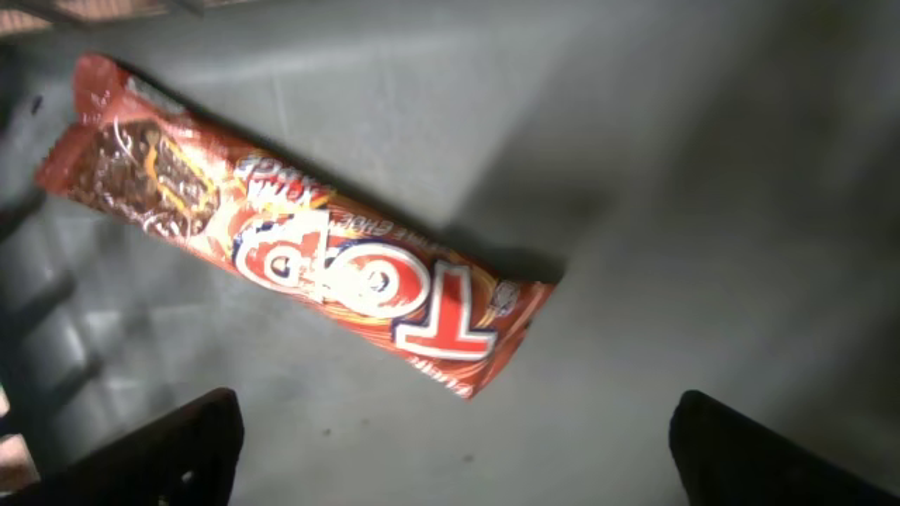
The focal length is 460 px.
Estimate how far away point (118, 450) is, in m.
0.067
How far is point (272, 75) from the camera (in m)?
0.157
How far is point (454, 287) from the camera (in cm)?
14.9
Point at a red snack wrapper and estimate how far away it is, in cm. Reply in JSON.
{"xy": [142, 162], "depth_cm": 15.2}
